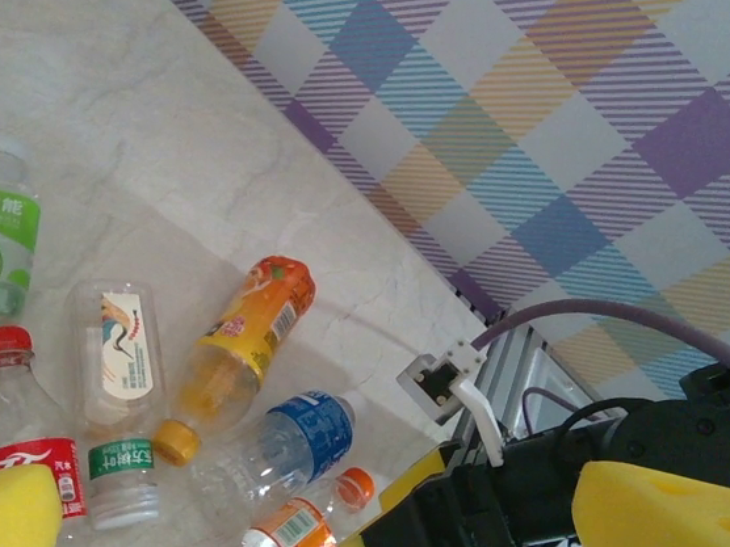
Q: Is the x-value of the red-labelled bottle @ (16, 440) larger than that of the orange juice bottle @ (242, 335) in the image?
A: no
Q: From which side of the photo should a sideways-moving cover start so that the red-labelled bottle @ (16, 440) stays visible longer than the orange juice bottle @ (242, 335), left or right?
A: right
